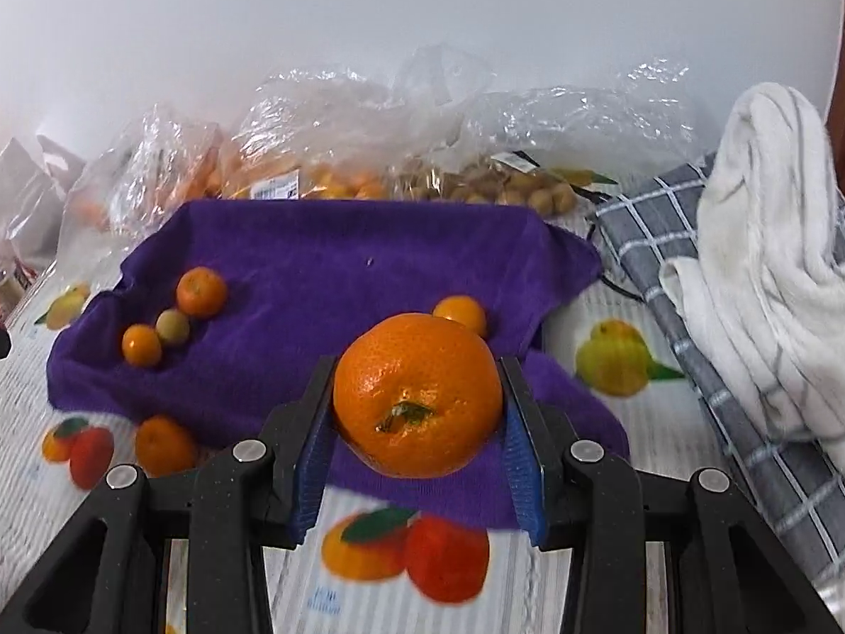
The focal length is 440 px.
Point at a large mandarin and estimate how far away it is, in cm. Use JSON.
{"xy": [418, 393], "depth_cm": 9.0}
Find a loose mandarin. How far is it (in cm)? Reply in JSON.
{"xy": [165, 443], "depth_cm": 20.2}
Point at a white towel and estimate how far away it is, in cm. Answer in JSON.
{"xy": [792, 257], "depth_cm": 17.8}
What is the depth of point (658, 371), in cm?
24.4
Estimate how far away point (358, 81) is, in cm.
38.2
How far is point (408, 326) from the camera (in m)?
0.102
